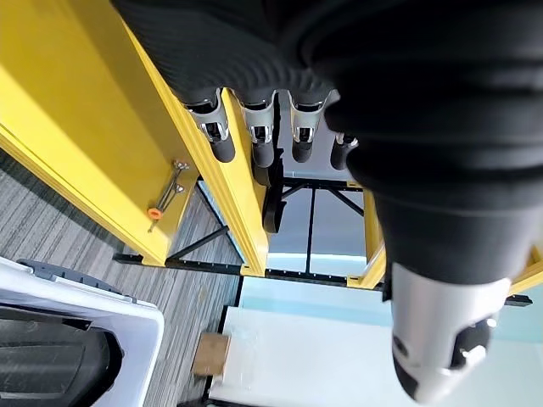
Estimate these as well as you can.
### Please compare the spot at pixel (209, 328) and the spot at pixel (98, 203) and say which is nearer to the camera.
the spot at pixel (98, 203)

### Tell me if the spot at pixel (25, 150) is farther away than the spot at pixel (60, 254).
no

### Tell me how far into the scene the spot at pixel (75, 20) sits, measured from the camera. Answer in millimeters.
514 mm

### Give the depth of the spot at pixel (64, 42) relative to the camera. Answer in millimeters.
500 mm

